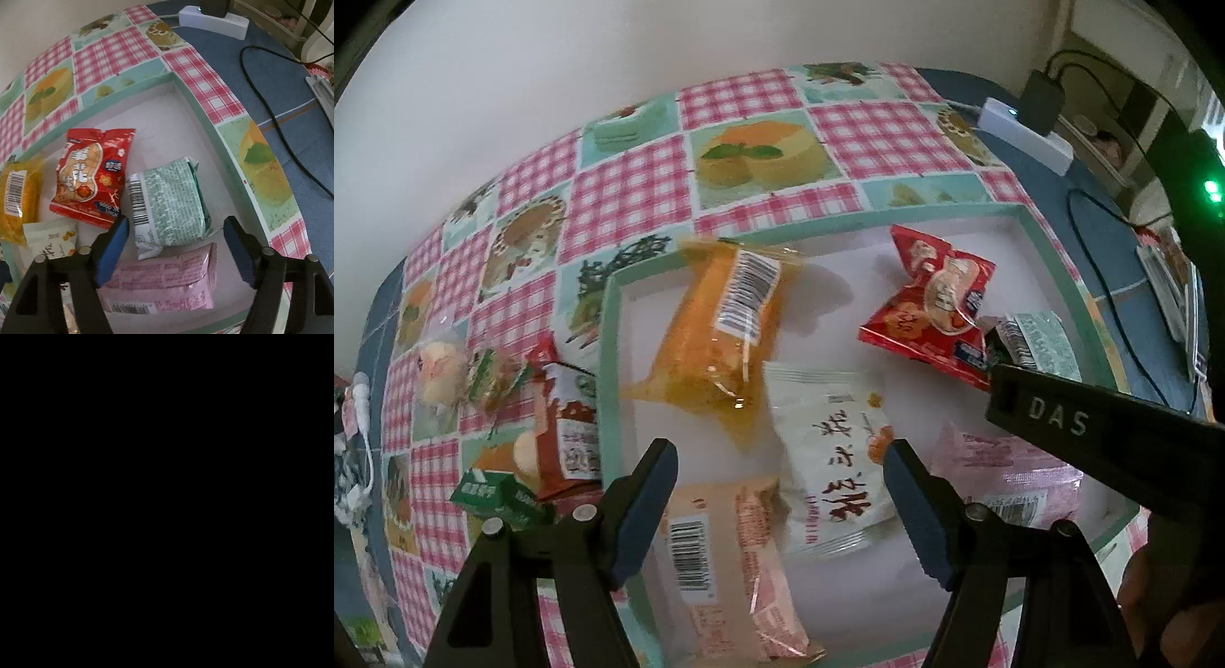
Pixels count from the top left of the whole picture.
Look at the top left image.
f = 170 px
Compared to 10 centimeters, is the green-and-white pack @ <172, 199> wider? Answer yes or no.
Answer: no
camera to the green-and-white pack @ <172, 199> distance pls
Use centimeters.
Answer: 11 centimeters
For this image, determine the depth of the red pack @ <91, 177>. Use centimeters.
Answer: 11 centimeters
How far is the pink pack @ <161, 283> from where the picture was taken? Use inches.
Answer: 4 inches
